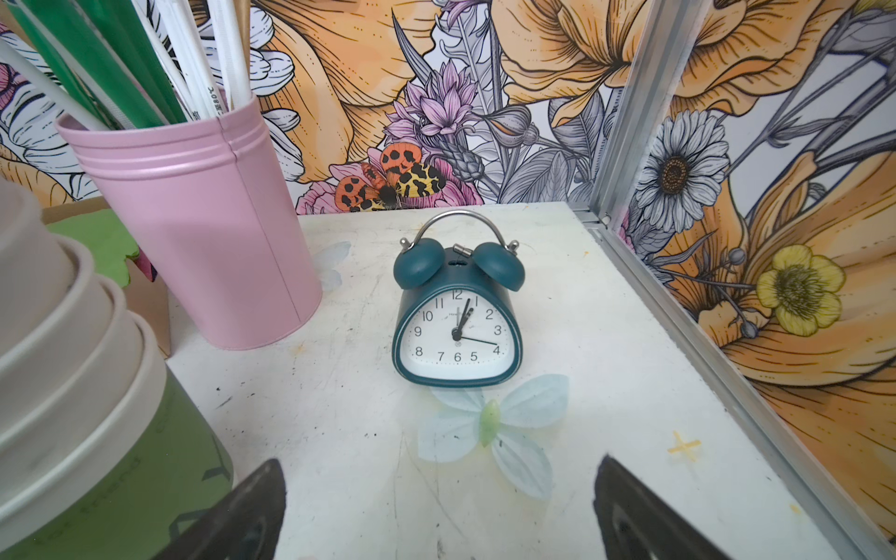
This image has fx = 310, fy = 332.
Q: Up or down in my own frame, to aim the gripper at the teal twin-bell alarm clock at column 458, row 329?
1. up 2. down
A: 2. down
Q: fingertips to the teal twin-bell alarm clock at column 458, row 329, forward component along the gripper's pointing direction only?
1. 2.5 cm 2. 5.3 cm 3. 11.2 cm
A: 3. 11.2 cm
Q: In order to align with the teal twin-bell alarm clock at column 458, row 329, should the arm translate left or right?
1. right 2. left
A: 1. right
